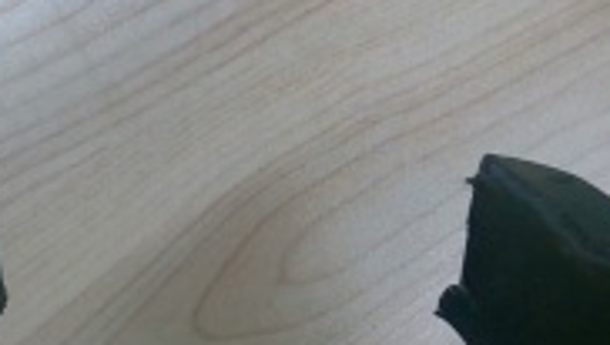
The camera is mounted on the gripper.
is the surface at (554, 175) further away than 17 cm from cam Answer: no
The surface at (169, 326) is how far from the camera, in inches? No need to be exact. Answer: Around 6 in.
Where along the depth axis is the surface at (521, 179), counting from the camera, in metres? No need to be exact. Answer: Approximately 0.10 m.
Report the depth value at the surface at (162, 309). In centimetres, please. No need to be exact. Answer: 15 cm from the camera.
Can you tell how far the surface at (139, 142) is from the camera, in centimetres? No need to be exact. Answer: That's 16 cm.
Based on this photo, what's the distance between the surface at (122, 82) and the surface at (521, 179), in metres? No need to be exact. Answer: Roughly 0.09 m in a straight line.
